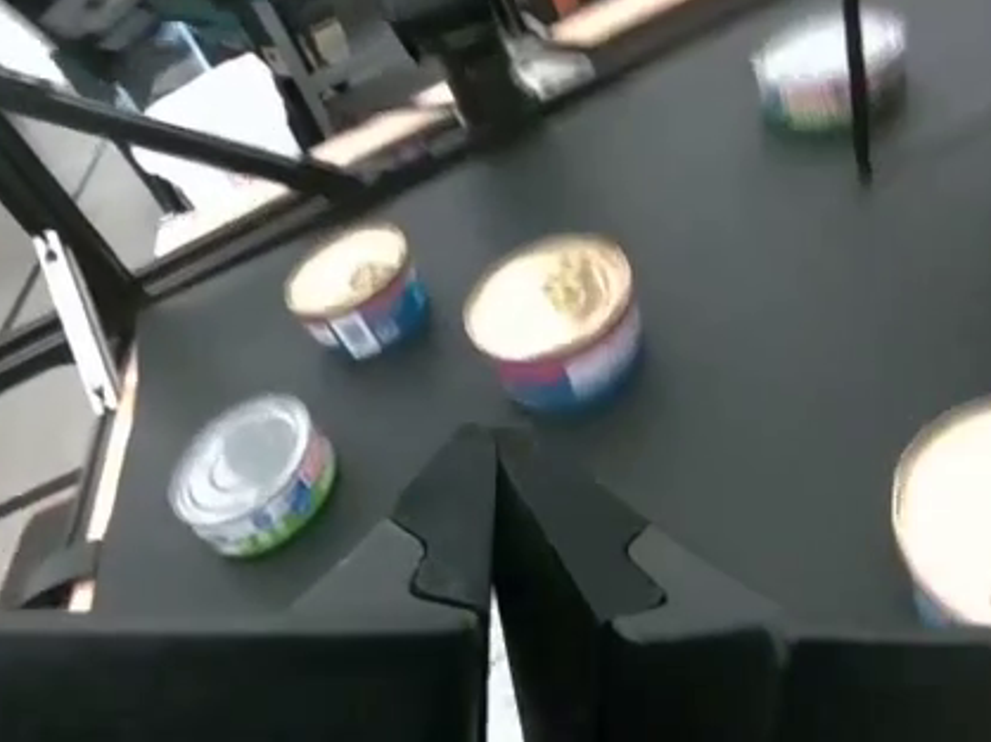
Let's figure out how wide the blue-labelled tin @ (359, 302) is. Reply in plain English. roughly 0.079m
